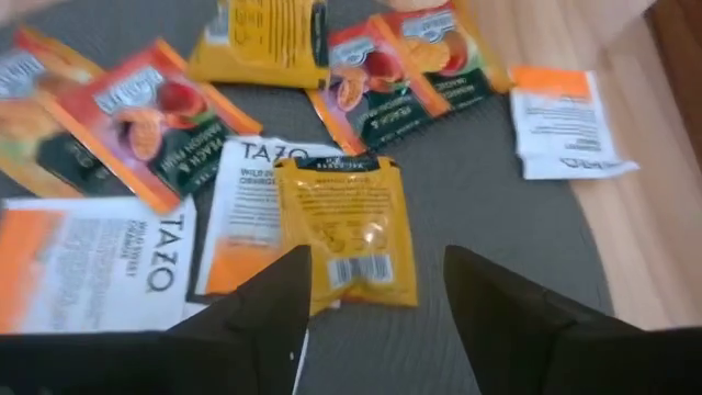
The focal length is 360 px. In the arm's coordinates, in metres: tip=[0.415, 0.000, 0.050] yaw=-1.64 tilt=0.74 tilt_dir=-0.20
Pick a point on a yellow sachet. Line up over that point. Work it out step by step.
Yellow sachet: pixel (348, 229)
Where the gripper would land: (359, 282)
Gap right in the image ≈ -0.005 m
Gap up in the image ≈ 0.024 m
Image right, in the arm's axes = (cos(yaw), sin(yaw)) = (cos(-1.64), sin(-1.64)) = (-0.069, -0.998)
Image up, in the arm's axes = (-sin(yaw), cos(yaw)) = (0.998, -0.069)
Move = gap right · image right + gap up · image up = -0.005 · (-0.069, -0.998) + 0.024 · (0.998, -0.069) = (0.024, 0.003) m
Goal = tip + move = (0.415, 0.000) + (0.024, 0.003) = (0.439, 0.003) m
Length of the move = √(0.024² + 0.003²) = 0.024 m
Lined up to begin with (within 0.02 m)? 0.024 ≥ 0.02, so no
